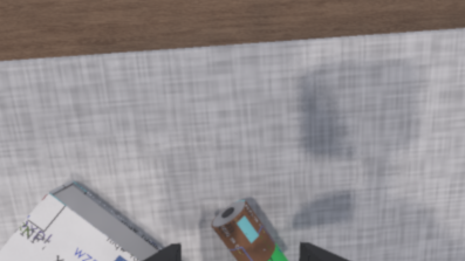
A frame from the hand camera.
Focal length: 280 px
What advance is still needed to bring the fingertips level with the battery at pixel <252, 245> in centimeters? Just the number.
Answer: 0.9
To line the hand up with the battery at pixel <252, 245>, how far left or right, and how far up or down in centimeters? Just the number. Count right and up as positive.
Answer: (+0.7, +0.2)
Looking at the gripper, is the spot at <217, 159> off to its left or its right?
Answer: left
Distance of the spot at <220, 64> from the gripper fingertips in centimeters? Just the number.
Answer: 10.8
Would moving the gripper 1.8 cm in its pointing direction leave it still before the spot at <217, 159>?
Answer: Yes.
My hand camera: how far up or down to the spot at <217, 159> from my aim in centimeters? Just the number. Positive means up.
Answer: +4.7
